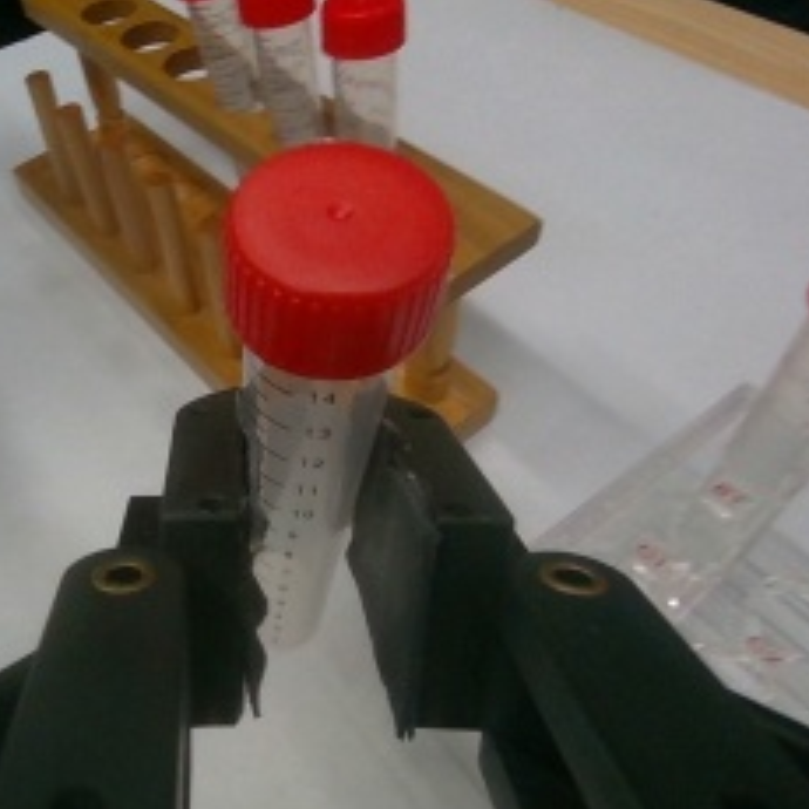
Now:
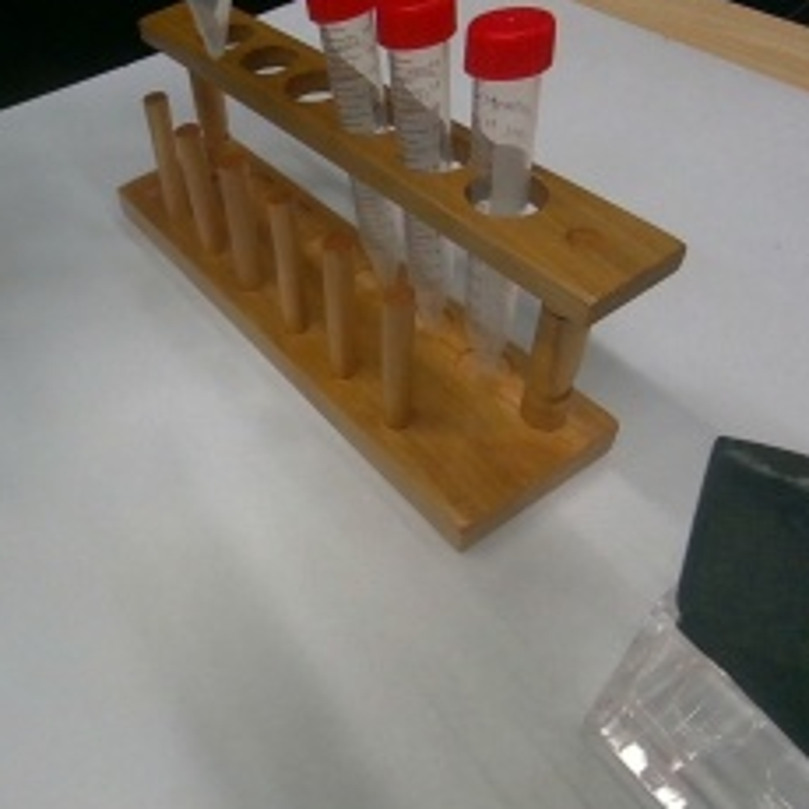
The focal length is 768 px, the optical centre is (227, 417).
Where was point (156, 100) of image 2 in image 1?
[39, 79]
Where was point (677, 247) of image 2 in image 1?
[531, 223]
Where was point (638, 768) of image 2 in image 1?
hidden
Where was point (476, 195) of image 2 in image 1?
hidden
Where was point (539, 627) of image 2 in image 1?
hidden
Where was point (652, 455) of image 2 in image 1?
[532, 422]
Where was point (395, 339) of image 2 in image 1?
hidden
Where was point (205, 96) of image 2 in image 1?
[96, 73]
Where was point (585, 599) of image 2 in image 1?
hidden
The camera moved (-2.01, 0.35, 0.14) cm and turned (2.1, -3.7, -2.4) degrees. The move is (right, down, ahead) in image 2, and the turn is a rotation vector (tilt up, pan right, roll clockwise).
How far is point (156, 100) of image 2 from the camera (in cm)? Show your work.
Match in image 1: (39, 79)
Lens distortion: small
Without the rotation = (39, 79) rotated by (-2.1, 3.7, 2.4) degrees = (107, 110)
Shift in x = 107 - 156 = -49 px
Pixels from centre = 107 - 227 = -120 px
Depth = (focal length * move right - pixels from centre * move ahead) / shift = (768 * (-2.01) - (-120) * 0.14) / (-49) = (-1543.68 - (-16.8)) / (-49) = -1526.88 / (-49) = 31.2 cm
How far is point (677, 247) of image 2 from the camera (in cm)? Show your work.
Match in image 1: (531, 223)
Lens distortion: small
Without the rotation = (531, 223) rotated by (-2.1, 3.7, 2.4) degrees = (595, 262)
Shift in x = 595 - 677 = -82 px
Pixels from centre = 595 - 227 = 368 px
Depth = (focal length * move right - pixels from centre * move ahead) / shift = (768 * (-2.01) - 368 * 0.14) / (-82) = (-1543.68 - 51.52) / (-82) = -1595.2 / (-82) = 19.5 cm
